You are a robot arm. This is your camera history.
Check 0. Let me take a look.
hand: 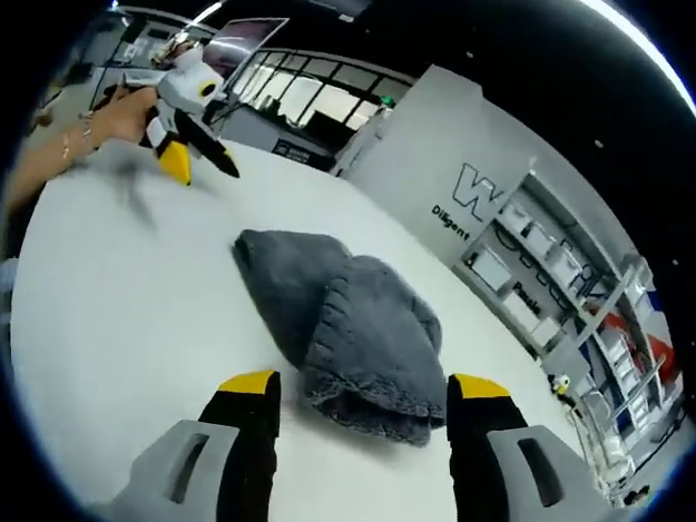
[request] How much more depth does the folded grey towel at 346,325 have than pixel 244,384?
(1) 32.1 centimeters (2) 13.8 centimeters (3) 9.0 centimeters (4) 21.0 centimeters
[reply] (3)
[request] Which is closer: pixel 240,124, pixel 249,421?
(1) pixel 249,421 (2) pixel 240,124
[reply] (1)
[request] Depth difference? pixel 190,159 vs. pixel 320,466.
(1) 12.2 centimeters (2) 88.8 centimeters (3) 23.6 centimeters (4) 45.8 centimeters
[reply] (3)
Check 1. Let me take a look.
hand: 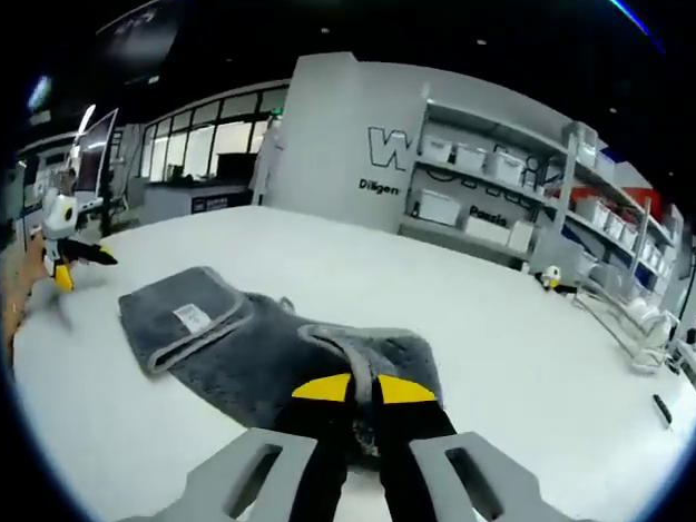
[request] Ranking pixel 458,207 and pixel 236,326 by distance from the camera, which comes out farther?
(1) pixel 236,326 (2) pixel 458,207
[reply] (2)
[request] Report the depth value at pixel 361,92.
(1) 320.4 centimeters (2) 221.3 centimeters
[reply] (2)
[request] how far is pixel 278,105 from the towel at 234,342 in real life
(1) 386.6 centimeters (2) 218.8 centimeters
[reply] (1)
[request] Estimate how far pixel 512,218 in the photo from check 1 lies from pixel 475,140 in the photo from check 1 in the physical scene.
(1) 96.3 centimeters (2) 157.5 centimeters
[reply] (1)
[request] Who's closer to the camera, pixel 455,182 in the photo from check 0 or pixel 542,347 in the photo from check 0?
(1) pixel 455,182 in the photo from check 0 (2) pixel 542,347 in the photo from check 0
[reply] (2)
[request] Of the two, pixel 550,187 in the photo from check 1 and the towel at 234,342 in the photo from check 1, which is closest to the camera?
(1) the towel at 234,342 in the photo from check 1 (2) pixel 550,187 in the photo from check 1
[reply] (1)
